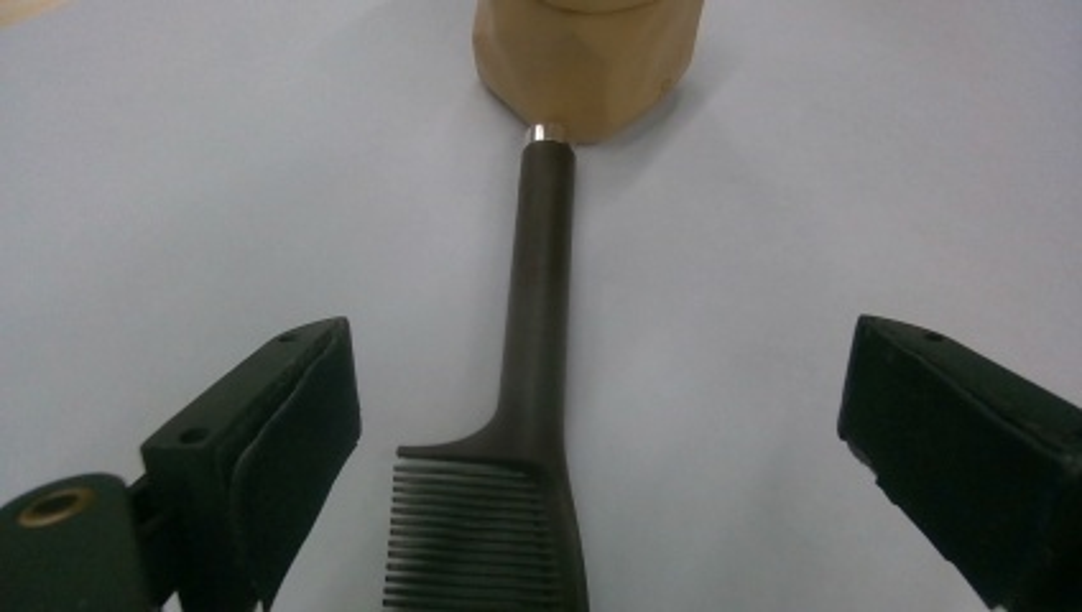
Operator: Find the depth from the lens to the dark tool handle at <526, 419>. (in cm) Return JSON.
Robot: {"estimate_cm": 14.9}
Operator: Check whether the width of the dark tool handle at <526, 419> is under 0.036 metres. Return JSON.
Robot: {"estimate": true}
